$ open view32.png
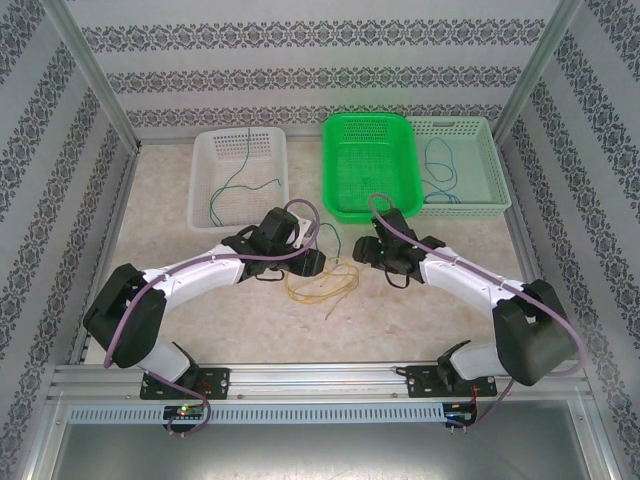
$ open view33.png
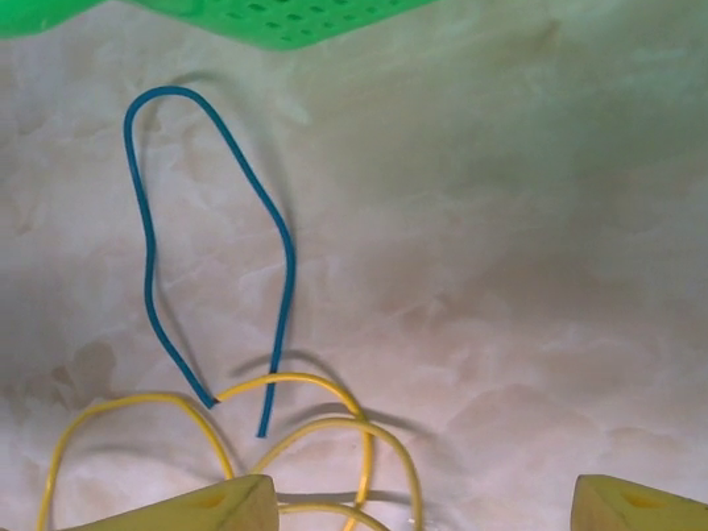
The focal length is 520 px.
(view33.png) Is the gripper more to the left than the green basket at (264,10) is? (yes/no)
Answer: No
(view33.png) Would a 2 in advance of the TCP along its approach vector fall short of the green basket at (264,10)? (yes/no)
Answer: Yes
